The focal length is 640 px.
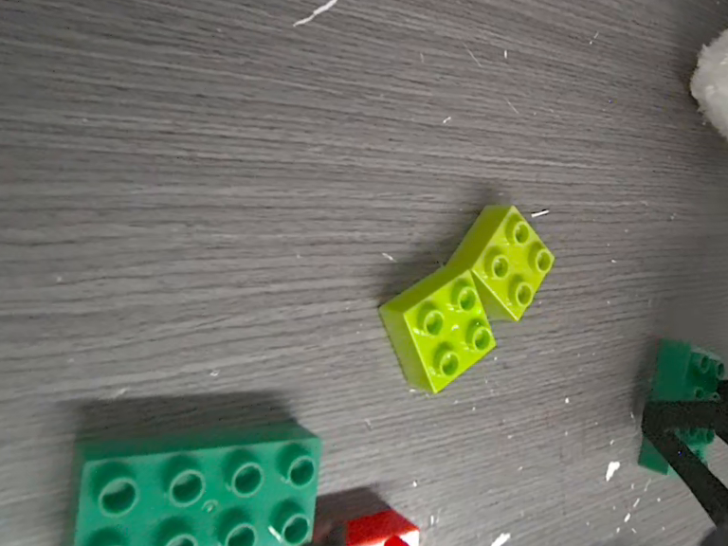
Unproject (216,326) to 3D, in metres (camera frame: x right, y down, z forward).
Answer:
(-0.043, 0.015, 0.217)

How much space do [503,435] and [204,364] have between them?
5.07 inches

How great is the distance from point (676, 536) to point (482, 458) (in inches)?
6.09

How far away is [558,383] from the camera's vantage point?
28.8 cm

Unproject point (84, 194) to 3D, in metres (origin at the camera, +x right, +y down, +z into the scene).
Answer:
(-0.074, -0.022, 0.199)

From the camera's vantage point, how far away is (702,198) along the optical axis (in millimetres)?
335

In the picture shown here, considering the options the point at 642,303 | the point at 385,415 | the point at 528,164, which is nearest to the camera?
the point at 385,415

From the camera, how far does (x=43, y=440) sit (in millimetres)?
200

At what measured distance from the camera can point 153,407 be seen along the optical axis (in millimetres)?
211

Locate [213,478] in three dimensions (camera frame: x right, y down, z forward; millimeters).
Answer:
(-39, 54, 201)

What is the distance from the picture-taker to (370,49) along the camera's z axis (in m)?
0.234

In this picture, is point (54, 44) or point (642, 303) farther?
point (642, 303)

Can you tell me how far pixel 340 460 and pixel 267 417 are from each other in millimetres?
32

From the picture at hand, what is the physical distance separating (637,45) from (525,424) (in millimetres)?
189

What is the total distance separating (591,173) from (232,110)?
0.169m

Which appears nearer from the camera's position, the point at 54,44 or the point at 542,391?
the point at 54,44

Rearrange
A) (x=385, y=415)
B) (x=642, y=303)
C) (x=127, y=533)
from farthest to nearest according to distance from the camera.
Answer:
(x=642, y=303) > (x=385, y=415) > (x=127, y=533)

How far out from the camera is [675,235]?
32.4 centimetres

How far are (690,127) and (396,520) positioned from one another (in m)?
0.250

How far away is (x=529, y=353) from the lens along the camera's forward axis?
0.278 meters

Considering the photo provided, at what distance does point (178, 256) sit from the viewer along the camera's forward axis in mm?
211

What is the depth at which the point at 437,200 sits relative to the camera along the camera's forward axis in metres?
0.251
